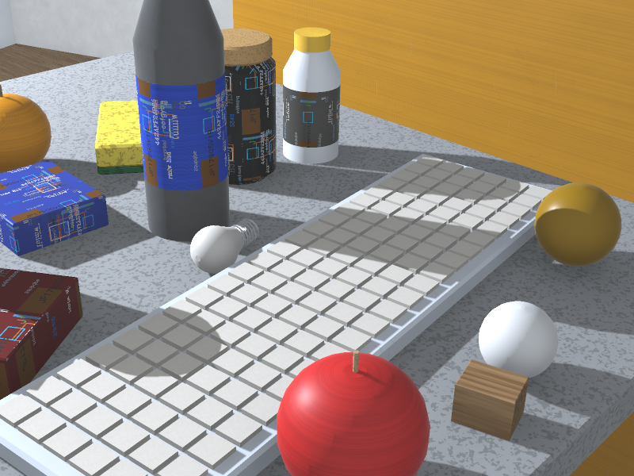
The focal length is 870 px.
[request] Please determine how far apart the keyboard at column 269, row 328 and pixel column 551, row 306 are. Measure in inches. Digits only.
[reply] 7.3
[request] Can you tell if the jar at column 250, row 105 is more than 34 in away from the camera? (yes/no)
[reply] No.
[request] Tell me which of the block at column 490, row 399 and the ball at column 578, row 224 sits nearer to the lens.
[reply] block
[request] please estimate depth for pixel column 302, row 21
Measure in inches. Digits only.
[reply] 41.5
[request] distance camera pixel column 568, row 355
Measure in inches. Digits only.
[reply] 19.8
